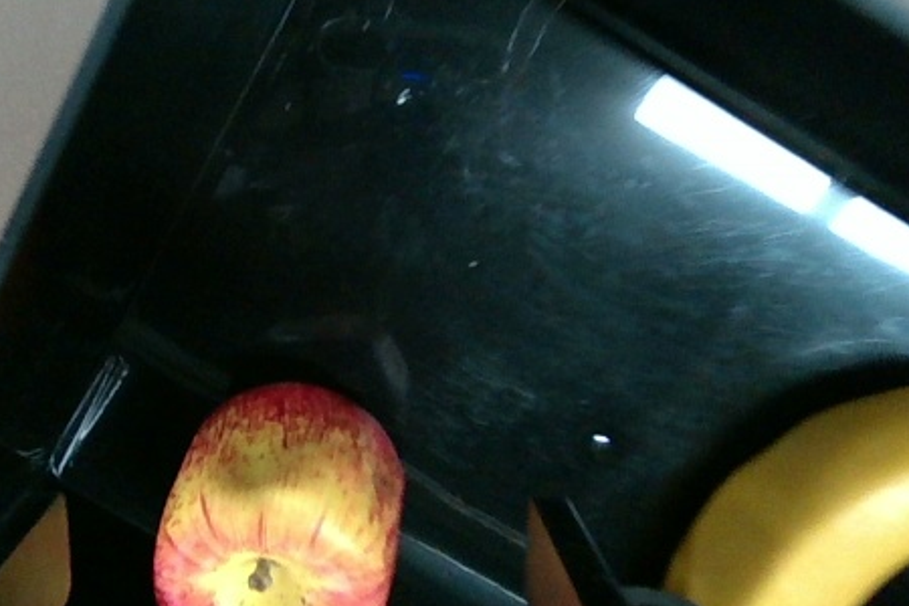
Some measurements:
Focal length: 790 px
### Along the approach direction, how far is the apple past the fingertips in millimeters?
29 mm

